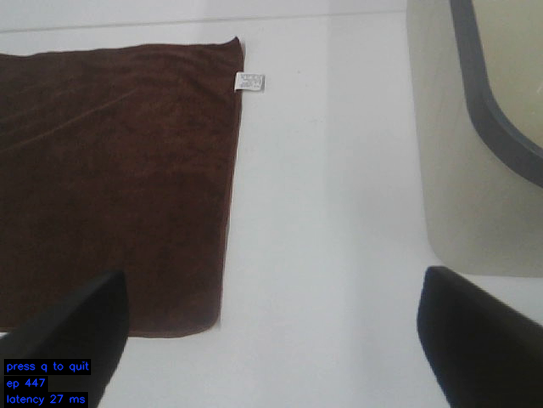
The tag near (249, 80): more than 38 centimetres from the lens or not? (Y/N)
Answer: Y.
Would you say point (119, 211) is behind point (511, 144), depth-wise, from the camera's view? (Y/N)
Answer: Y.
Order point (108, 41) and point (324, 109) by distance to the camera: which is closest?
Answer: Point (324, 109).
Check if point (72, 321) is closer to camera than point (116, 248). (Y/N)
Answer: Y.
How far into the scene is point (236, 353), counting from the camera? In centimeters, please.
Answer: 38.6 centimetres.
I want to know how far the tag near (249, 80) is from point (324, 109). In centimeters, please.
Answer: 8.0 centimetres.
